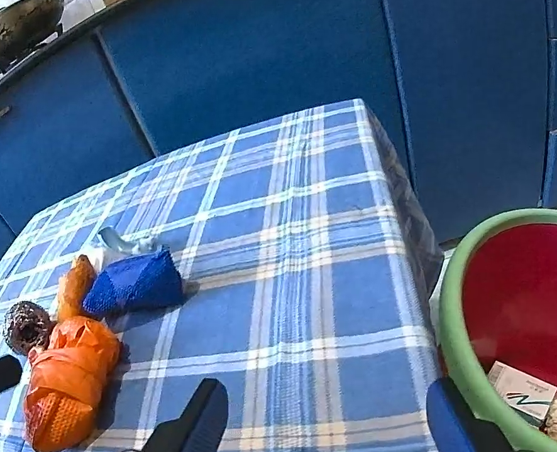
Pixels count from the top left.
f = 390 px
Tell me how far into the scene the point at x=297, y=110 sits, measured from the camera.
67 cm
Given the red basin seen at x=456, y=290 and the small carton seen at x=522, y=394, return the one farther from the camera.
The small carton
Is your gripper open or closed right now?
My gripper is open.
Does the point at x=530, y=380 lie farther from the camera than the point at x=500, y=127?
No
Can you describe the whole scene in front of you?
A table covered with a blue and white plaid cloth stands in front of dark blue cabinets. A few small items, including an orange bundle and a folded blue piece, sit at the left side of the table. To the right is a round container with a red inside and a green rim, holding a small box.
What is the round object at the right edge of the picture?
A red basin with a green rim
